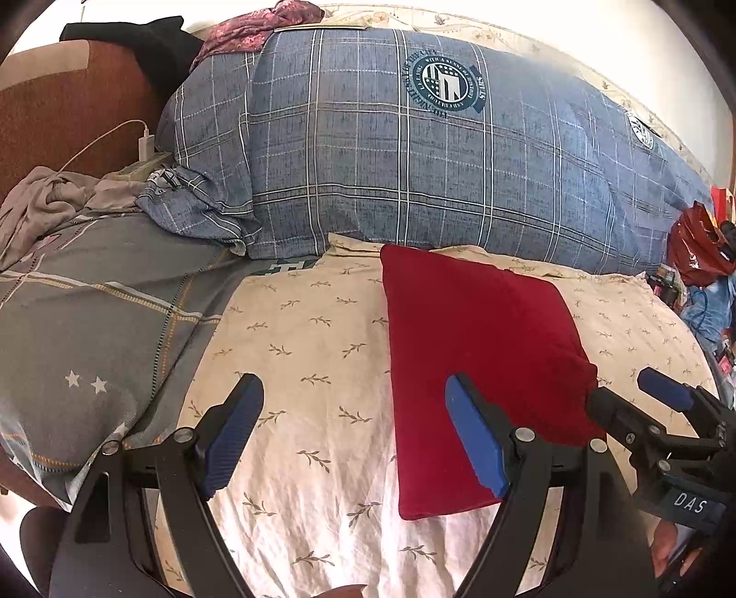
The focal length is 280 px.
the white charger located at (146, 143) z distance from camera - 15.5 inches
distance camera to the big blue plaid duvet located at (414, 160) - 16.2 inches
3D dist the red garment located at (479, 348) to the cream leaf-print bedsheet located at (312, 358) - 5.9 inches
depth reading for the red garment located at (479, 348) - 7.6 inches
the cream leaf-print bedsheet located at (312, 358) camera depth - 10.3 inches
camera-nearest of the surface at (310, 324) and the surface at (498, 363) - The surface at (498, 363)
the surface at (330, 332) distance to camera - 11.5 inches
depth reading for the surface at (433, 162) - 16.5 inches
